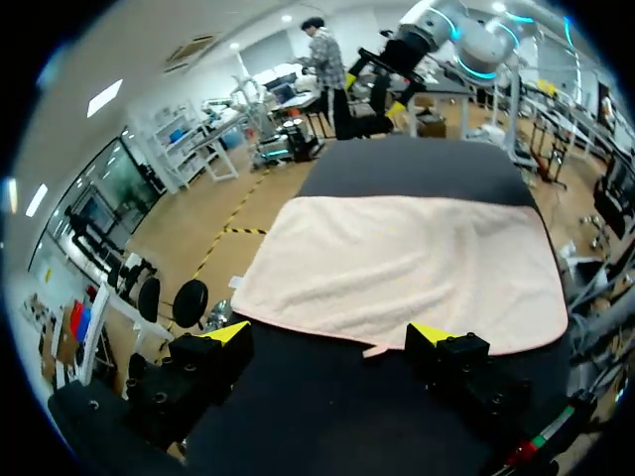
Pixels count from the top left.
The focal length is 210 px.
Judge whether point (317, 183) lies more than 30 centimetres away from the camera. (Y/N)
Y

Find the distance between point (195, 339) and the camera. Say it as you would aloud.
seven centimetres

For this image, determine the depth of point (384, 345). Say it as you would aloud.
twenty-seven centimetres

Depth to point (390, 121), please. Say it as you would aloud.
one hundred fifty centimetres

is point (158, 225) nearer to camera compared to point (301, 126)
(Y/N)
N

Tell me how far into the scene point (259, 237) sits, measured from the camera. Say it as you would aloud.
one hundred fifty-six centimetres

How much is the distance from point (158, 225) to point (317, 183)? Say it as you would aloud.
three hundred twelve centimetres

